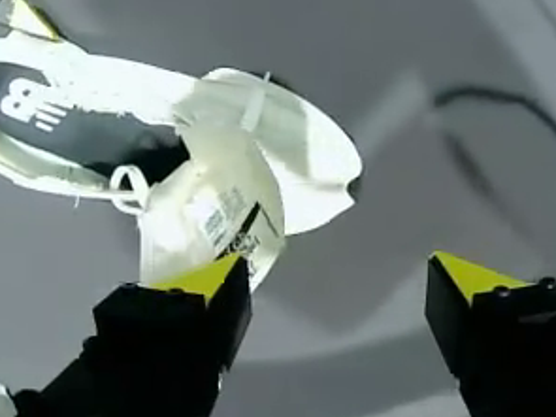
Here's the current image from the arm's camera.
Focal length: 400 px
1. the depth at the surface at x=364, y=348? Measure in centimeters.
35.6 cm
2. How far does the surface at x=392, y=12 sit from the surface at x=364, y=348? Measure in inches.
11.6 in
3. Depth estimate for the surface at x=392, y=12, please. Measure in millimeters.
261 mm
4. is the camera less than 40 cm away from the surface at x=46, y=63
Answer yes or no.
yes
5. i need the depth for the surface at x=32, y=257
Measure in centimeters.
30.5 cm
